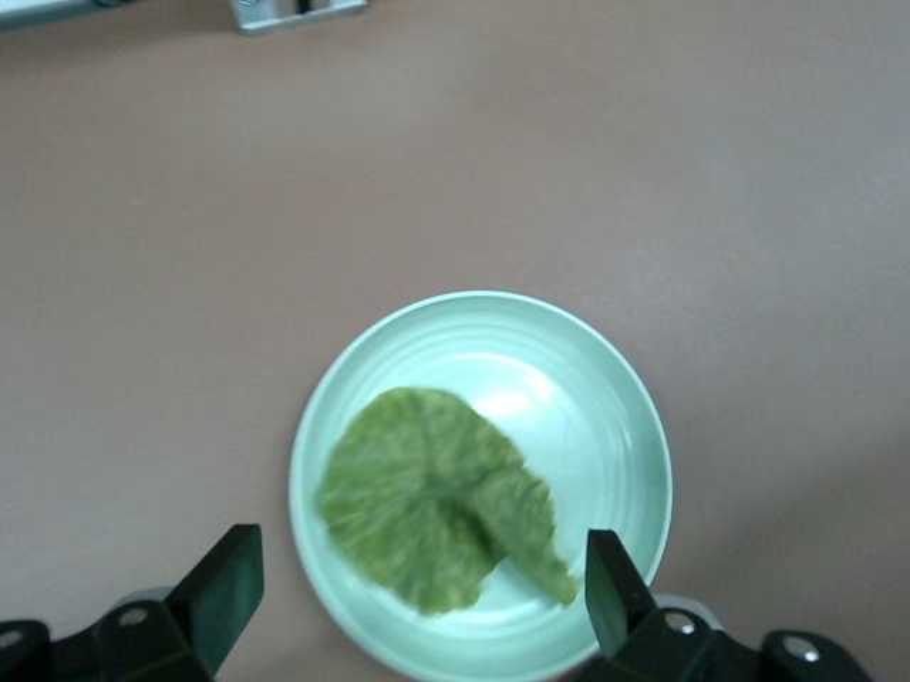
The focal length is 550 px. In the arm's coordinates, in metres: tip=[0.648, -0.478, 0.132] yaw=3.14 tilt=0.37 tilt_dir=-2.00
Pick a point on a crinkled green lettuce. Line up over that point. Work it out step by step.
Crinkled green lettuce: at (428, 496)
Going straight down, the gripper lands at: (401, 527)
Offset right in the image ~ 0.014 m
Offset up in the image ~ 0.015 m
Image right, in the arm's axes = (cos(yaw), sin(yaw)) = (cos(3.14), sin(3.14)) = (-1.000, 0.002)
Image up, in the arm's axes = (-sin(yaw), cos(yaw)) = (-0.002, -1.000)
Move = offset right * image right + offset up * image up = 0.014 * (-1.000, 0.002) + 0.015 * (-0.002, -1.000) = (-0.014, -0.015) m
Goal = tip + move = (0.648, -0.478) + (-0.014, -0.015) = (0.634, -0.493) m
Distance to move = sqrt((-0.014)**2 + (-0.015)**2) = 0.021 m
Lined up before moving (within 0.02 m)? 0.021 >= 0.02, so no
